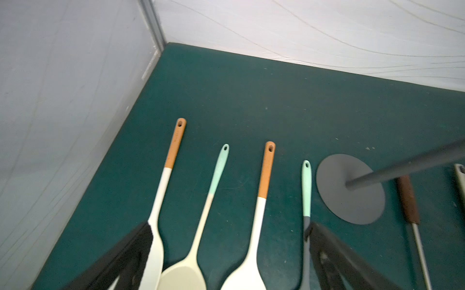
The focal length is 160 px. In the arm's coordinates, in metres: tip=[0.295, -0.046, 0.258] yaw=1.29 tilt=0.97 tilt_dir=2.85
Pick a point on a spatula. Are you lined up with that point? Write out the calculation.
Spatula: pixel (244, 279)
Going straight down, the gripper lands at: (229, 233)
Error right in the picture ≈ 0.025 m
Error up in the picture ≈ -0.066 m
Picture right, in the arm's axes = (cos(yaw), sin(yaw)) = (cos(1.29), sin(1.29)) = (0.277, 0.961)
Picture up, in the arm's axes = (-sin(yaw), cos(yaw)) = (-0.961, 0.277)
Move = error right × picture right + error up × picture up = 0.025 × (0.277, 0.961) + (-0.066) × (-0.961, 0.277) = (0.070, 0.006) m
New position = tip + move = (0.295, -0.046) + (0.070, 0.006) = (0.365, -0.040) m
Distance to move = √(0.070² + 0.006²) = 0.070 m
Lined up (within 0.02 m)? 0.070 ≥ 0.02, so no
